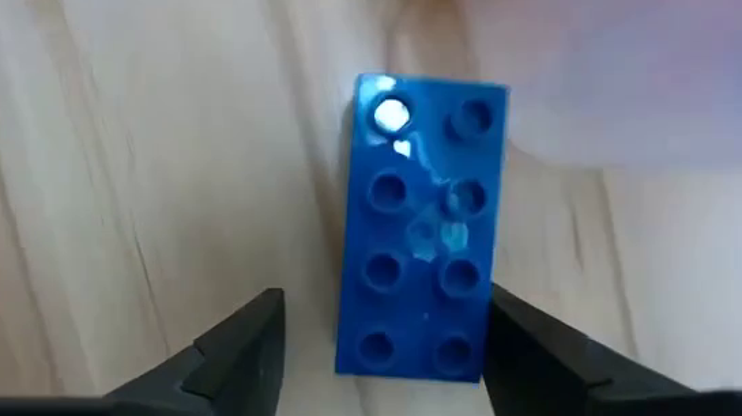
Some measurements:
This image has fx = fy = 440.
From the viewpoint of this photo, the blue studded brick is 9.1 centimetres away.
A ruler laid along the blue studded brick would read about 6.2 centimetres.
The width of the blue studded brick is 3.1 centimetres.
